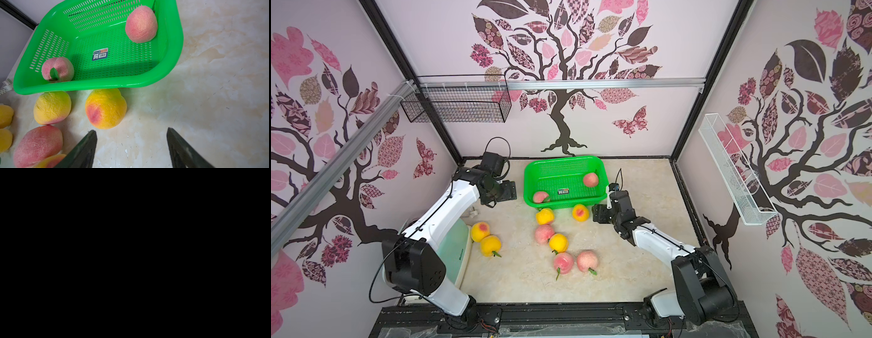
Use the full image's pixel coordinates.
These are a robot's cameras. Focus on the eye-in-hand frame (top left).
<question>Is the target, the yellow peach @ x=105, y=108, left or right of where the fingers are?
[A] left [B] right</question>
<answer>[A] left</answer>
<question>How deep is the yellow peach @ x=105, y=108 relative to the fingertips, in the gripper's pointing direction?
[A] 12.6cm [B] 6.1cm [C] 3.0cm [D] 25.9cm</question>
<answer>[B] 6.1cm</answer>
